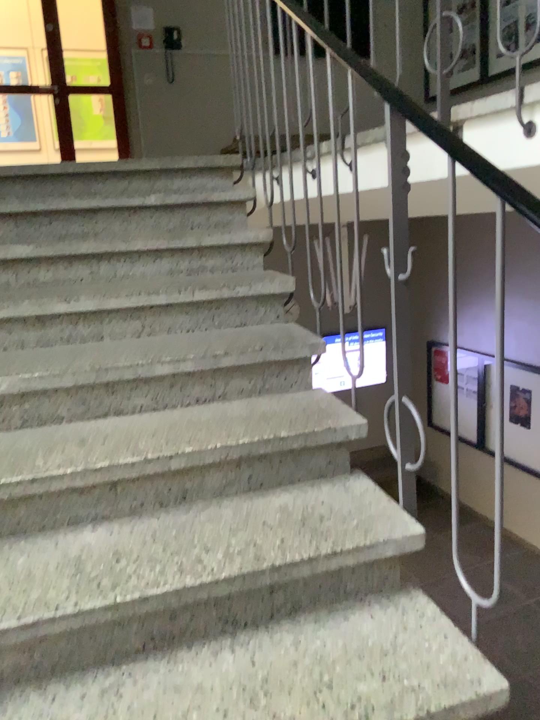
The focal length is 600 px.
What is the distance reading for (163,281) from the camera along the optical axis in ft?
6.82

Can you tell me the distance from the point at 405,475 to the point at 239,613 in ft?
1.61

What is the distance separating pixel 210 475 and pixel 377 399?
48 centimetres

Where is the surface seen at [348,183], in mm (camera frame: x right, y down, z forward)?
(336, -711, 2506)

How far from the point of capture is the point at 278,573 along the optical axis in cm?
127

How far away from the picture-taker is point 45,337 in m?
1.91

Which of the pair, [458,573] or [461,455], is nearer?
[461,455]

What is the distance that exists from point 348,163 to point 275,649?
172cm

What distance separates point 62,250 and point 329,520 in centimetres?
140

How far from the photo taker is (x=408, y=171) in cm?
146

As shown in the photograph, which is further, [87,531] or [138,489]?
[138,489]

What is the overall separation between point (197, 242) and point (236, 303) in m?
0.38

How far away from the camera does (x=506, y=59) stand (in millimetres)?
1665

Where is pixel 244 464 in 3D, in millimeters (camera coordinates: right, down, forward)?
(-62, 288, 1535)

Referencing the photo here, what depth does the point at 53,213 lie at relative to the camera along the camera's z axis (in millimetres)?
2441

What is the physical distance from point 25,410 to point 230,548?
2.42ft

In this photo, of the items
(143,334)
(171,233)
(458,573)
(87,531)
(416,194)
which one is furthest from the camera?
(171,233)

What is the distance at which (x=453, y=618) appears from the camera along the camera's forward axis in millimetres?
1252

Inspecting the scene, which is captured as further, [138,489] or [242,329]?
[242,329]

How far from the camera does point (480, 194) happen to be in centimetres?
117

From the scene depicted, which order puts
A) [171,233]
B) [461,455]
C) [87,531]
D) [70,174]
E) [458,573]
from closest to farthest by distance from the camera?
[461,455], [458,573], [87,531], [171,233], [70,174]

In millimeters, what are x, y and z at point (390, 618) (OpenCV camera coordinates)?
(260, 568, 1271)

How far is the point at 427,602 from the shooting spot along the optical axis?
1307 mm
